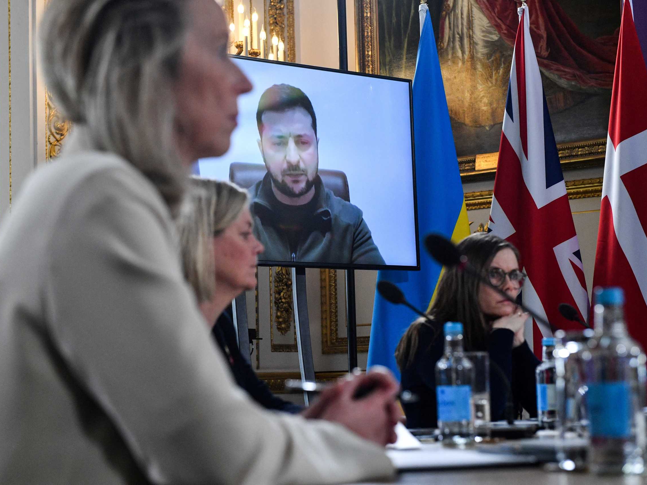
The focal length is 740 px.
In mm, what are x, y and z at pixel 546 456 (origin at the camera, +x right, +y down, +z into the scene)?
(334, 321, 1110)

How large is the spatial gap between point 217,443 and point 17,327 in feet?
0.85

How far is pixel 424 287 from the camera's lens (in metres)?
3.97

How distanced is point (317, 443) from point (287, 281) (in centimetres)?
436

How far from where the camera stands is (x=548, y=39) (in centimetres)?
469

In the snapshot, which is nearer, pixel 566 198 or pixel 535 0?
pixel 566 198

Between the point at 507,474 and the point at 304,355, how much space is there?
2468 millimetres

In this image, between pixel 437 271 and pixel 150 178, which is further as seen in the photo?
pixel 437 271

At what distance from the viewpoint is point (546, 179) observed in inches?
158

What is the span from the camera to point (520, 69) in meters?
4.13

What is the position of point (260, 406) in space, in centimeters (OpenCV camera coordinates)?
(-18, 46, 207)

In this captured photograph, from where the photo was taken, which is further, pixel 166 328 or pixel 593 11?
pixel 593 11

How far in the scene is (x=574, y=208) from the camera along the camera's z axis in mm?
4576

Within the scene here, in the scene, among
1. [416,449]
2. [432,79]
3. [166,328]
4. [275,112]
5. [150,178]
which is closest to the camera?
[166,328]

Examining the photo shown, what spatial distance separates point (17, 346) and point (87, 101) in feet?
0.96

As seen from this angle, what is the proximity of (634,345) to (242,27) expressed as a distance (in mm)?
4332

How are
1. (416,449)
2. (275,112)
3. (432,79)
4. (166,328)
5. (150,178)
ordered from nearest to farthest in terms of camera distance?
(166,328)
(150,178)
(416,449)
(275,112)
(432,79)

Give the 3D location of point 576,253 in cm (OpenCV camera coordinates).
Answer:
(131, 6, 383)

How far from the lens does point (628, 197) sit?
11.7ft

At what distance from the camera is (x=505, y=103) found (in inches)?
183

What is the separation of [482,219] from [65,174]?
4.25 m

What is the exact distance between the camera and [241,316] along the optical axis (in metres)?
3.25

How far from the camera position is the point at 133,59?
2.81 feet
